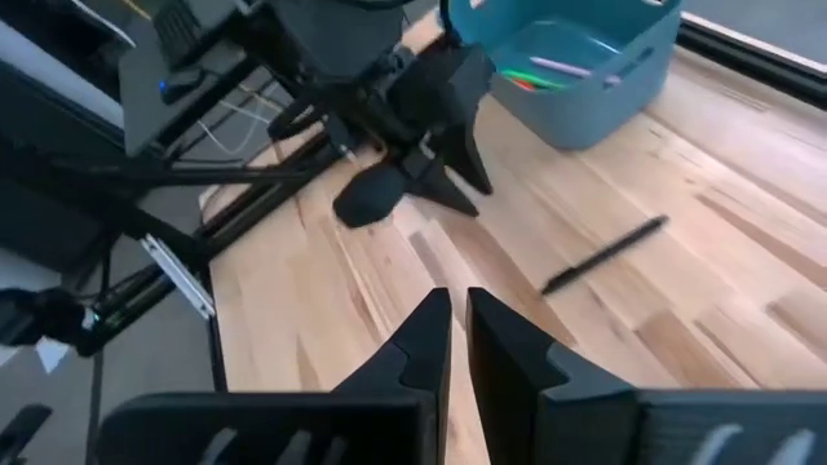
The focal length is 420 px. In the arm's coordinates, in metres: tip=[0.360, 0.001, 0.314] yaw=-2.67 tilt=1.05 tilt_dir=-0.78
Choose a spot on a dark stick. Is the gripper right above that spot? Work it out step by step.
Dark stick: pixel (650, 226)
Spot straight below the gripper: (616, 454)
Gap right in the image ~ 0.083 m
Gap up in the image ~ 0.199 m
Image right, in the arm's axes = (cos(yaw), sin(yaw)) = (cos(-2.67), sin(-2.67)) = (-0.891, -0.454)
Image up, in the arm's axes = (-sin(yaw), cos(yaw)) = (0.454, -0.891)
Move = gap right * image right + gap up * image up = 0.083 * (-0.891, -0.454) + 0.199 * (0.454, -0.891) = (0.016, -0.215) m
Target = tip + move = (0.360, 0.001) + (0.016, -0.215) = (0.376, -0.214) m
Length of the move = sqrt(0.016**2 + (-0.215)**2) = 0.216 m
Lined up (within 0.02 m)? 0.216 >= 0.02, so no
